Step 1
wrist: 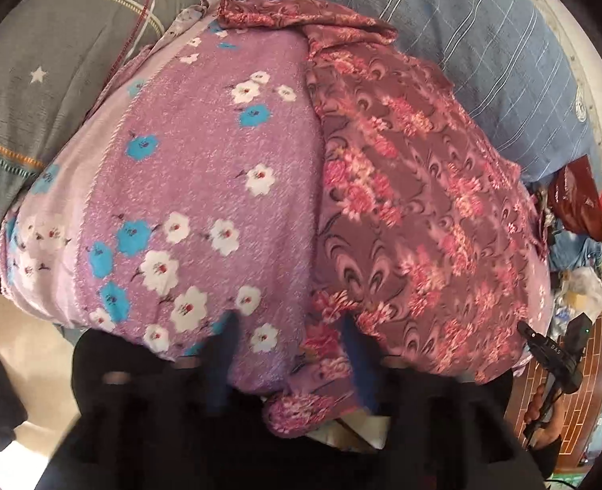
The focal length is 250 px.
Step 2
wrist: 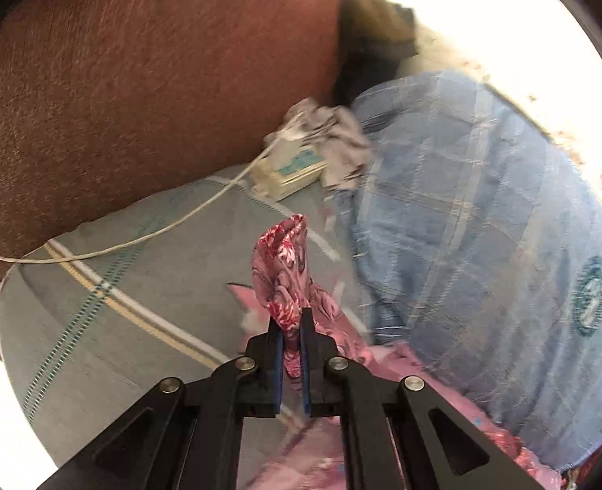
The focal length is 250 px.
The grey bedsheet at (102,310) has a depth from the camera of 176 mm.
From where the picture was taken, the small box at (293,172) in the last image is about 337 mm away.
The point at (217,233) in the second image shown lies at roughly 283 mm from the camera.
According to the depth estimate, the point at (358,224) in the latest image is 361 mm from the camera.
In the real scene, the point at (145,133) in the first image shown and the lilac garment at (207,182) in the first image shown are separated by 67 mm, point to point.
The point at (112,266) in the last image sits 203 mm from the camera.
